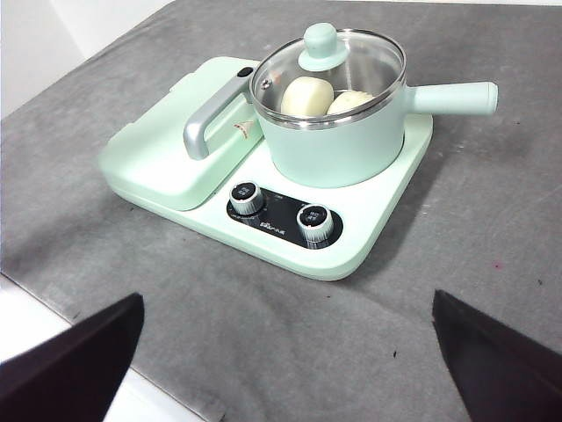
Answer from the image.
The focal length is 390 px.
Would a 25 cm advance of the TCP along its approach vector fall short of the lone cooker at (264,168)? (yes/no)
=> Yes
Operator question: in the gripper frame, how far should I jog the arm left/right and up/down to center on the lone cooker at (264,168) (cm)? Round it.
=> left by 3 / down by 5
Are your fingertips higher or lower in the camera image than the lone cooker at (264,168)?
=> Lower
